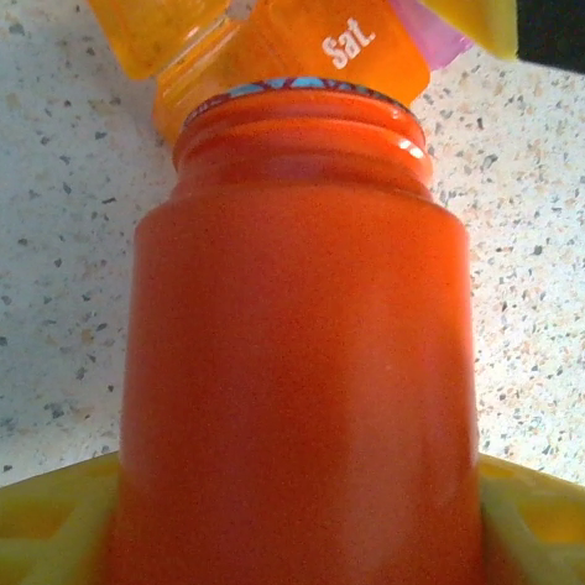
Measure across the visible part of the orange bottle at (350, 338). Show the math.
True size ≈ 4.6 cm
Endpoints: (129, 338), (471, 338)
Apparent size = 471 - 129 = 342 px
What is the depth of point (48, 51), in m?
0.106
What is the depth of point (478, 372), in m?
0.160
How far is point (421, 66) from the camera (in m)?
0.114
